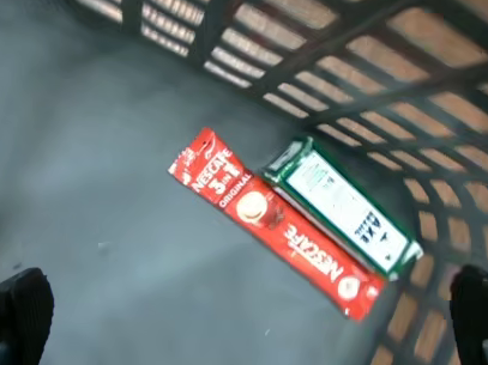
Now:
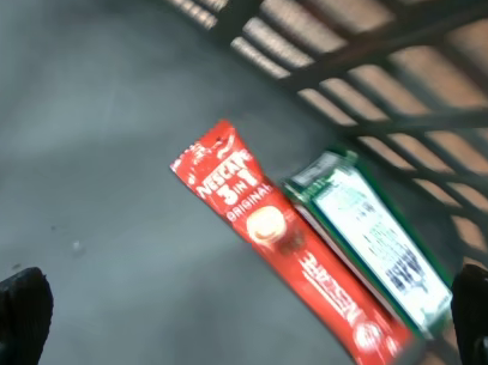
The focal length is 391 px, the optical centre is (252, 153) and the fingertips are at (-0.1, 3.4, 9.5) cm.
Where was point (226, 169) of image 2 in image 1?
[213, 166]
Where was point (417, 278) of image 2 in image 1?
[380, 232]
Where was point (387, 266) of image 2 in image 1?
[355, 226]
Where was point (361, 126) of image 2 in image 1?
[313, 116]
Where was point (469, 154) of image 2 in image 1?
[392, 126]
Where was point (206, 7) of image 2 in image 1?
[178, 40]
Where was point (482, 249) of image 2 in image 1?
[426, 201]
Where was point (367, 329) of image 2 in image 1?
[347, 282]
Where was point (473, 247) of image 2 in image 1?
[419, 201]
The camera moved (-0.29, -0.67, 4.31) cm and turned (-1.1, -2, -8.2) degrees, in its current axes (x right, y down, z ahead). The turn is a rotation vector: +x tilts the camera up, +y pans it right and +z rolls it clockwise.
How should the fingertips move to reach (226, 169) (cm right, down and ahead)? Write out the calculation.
Match in image 1: (213, 166)
Lens distortion: small
With the camera's turn undone = (213, 166) rotated by (1.1, 2, 8.2) degrees = (226, 154)
Disparity in y = 154 - 169 = -15 px
Pixels from centre = 154 - 153 = 1 px
Depth = (focal length · move down - pixels from centre · move ahead) / disparity = (391 · (-0.67) - 1 · 4.31) / (-15) = (-261.97 - 4.31) / (-15) = -266.28 / (-15) = 17.8 cm
Right of the camera = (x - centre x) · depth / focal length = (226 - 252) · 17.8 / 391 = -1.2 cm
Down from the camera = (y - centre y) · depth / focal length = (169 - 153) · 17.8 / 391 = 0.7 cm
From the fingertips = (right, down, depth) - fingertips = (-1.2, 0.7, 17.8) - (-0.1, 3.4, 9.5) = (-1.1, -2.7, 8.3) cm
Between the fingers? no
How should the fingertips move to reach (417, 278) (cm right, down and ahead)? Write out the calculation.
Match in image 1: (380, 232)
Lens distortion: small
With the camera's turn undone = (380, 232) rotated by (1.1, 2, 8.2) degrees = (382, 244)
Disparity in x = 382 - 417 = -35 px
Pixels from centre = 382 - 252 = 130 px
Depth = (focal length · move right - pixels from centre · move ahead) / disparity = (391 · (-0.29) - 130 · 4.31) / (-35) = (-113.39 - 560.3) / (-35) = -673.69 / (-35) = 19.2 cm
Right of the camera = (x - centre x) · depth / focal length = (417 - 252) · 19.2 / 391 = 8.1 cm
Down from the camera = (y - centre y) · depth / focal length = (278 - 153) · 19.2 / 391 = 6.1 cm
From the fingertips = (right, down, depth) - fingertips = (8.1, 6.1, 19.2) - (-0.1, 3.4, 9.5) = (8.2, 2.7, 9.7) cm
Between the fingers? no
